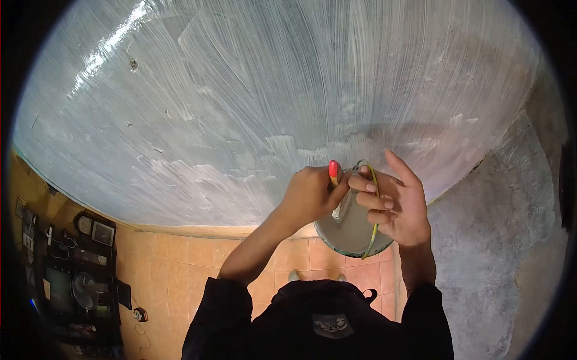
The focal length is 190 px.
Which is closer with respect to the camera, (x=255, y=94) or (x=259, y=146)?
(x=255, y=94)

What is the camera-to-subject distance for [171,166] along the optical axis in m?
0.502

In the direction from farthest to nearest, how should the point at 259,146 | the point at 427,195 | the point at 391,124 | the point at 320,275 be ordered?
1. the point at 320,275
2. the point at 427,195
3. the point at 259,146
4. the point at 391,124

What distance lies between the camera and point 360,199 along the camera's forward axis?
0.760 ft

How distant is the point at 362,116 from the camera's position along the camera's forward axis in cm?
34.8

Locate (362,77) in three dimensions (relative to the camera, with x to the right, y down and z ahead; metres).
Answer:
(0.121, -0.185, 0.261)

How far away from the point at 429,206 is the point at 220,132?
1.078 meters

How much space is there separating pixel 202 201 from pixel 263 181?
0.348m

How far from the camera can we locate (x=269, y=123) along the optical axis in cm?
37.0

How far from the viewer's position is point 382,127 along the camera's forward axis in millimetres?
374

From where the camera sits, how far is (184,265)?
147.4 cm

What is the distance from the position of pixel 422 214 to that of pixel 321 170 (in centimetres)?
16.0

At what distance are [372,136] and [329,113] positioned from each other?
0.137 metres

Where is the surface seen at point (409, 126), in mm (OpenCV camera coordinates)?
(281, -143, 359)

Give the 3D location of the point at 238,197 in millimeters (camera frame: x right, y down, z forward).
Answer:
(-217, 48, 733)

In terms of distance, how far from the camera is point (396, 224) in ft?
0.727

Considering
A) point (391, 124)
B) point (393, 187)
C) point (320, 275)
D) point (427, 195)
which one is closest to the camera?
point (393, 187)

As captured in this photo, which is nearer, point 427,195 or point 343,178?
point 343,178

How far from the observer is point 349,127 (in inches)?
15.11

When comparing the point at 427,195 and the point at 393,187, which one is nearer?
the point at 393,187

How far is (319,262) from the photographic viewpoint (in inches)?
56.13

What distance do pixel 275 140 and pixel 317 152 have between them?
0.380 ft

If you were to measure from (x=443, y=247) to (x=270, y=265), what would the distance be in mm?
1292
